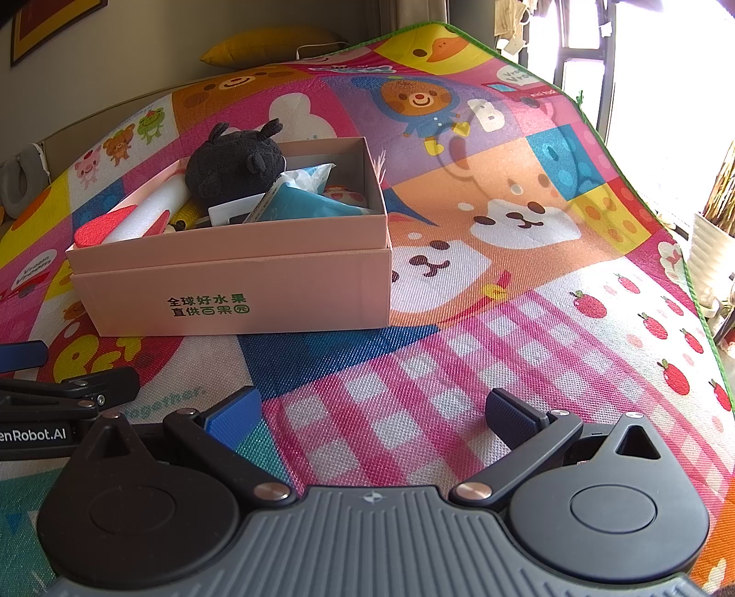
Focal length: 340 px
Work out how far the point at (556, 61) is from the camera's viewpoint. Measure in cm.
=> Close to 207.4 centimeters.
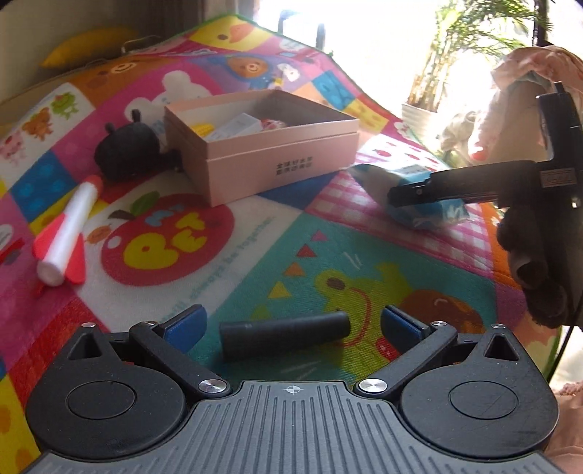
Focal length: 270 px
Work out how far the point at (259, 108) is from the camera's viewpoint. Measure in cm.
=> Close to 41.5 centimeters.
